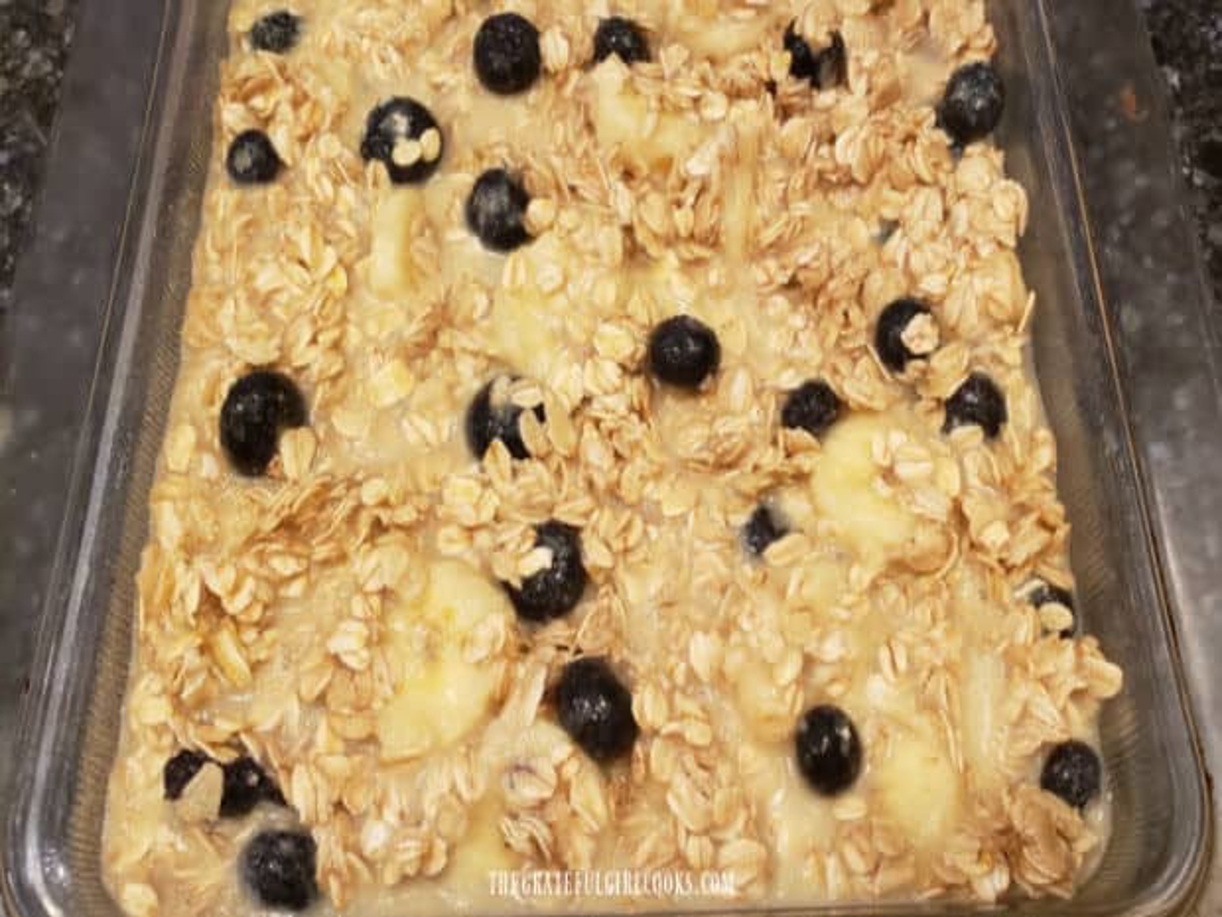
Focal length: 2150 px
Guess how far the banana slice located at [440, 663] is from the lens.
0.399 m
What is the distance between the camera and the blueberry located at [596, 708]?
0.392 m
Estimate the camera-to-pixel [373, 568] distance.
0.405 m
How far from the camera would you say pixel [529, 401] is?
0.425 m
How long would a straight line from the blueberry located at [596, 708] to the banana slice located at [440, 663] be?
0.031 m
